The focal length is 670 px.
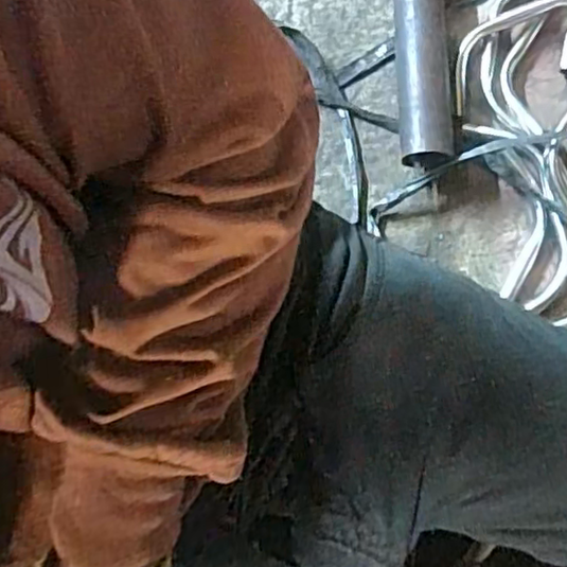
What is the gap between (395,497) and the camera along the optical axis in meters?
0.476

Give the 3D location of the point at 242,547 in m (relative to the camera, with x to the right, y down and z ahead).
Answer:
(-0.019, 0.160, 0.486)

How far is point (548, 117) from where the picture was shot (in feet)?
2.346

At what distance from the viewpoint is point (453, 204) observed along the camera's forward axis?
2.403 feet

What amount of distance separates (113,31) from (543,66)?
2.137 ft

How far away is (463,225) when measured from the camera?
729mm

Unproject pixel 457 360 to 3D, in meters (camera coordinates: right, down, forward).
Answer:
(0.117, 0.051, 0.453)

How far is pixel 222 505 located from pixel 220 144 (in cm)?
26.8

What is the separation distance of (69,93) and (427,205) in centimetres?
57.0

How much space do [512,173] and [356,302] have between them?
1.121 feet

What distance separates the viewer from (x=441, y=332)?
45.5 centimetres

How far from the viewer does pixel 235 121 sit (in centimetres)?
29.1

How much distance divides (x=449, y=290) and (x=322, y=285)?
0.090 m

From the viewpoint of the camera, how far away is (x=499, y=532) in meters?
0.491

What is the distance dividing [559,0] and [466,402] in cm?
49.5

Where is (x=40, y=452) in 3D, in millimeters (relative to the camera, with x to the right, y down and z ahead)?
(-110, 74, 379)

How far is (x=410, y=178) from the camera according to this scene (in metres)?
0.732

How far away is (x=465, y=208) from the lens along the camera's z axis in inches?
28.75
